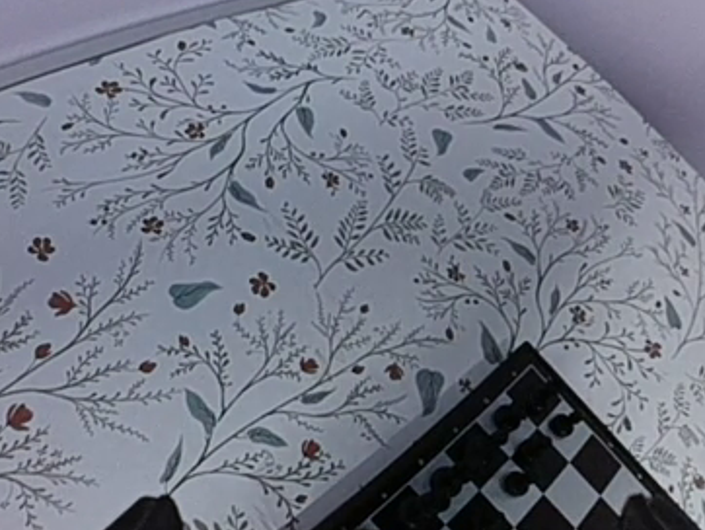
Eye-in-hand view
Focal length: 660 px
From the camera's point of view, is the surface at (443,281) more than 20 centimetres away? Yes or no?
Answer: yes
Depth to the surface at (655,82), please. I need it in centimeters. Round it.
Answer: approx. 70 centimetres
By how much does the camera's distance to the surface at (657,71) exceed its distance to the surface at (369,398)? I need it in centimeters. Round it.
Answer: approx. 29 centimetres
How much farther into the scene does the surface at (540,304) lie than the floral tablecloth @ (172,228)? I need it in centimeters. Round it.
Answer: approx. 6 centimetres
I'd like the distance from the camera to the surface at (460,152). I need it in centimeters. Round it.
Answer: approx. 55 centimetres
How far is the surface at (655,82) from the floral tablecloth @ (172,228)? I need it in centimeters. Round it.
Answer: approx. 58 centimetres
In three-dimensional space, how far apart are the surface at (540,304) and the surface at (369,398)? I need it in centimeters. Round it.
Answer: approx. 16 centimetres
